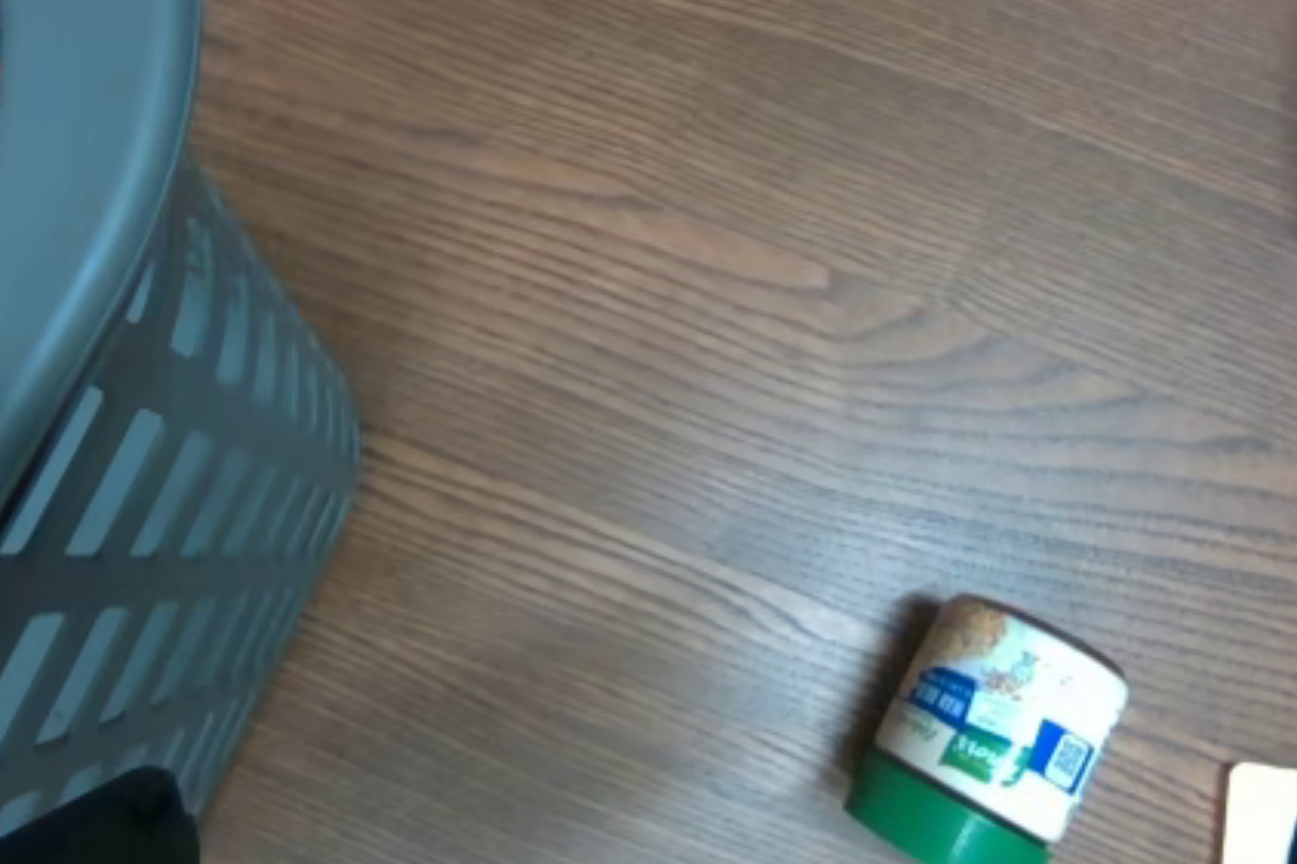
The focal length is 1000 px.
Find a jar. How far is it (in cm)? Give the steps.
Position in the image: (975, 773)
Edges: (896, 702), (1080, 794)
Size in the image = √((1080 − 896)² + (794 − 702)²) = 206 px
Physical size ≈ 6.2 cm
Distance = focal length × physical size / size in the image = 1000 × 6.2 / 206 = 30.1 cm
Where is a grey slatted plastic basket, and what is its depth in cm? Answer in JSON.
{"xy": [32, 419], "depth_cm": 9.9}
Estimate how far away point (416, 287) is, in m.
0.38
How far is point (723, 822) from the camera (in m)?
0.36
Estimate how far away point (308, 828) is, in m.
0.36
